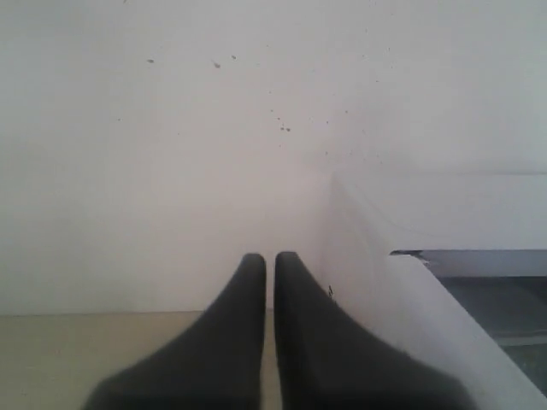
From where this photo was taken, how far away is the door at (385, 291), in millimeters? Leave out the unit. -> 379
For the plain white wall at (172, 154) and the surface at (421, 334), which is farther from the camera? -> plain white wall at (172, 154)
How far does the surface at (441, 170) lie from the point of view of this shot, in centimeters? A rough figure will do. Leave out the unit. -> 65
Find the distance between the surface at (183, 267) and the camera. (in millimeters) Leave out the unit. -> 682
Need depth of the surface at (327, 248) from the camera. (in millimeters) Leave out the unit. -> 614
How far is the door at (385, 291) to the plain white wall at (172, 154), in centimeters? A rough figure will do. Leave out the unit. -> 37
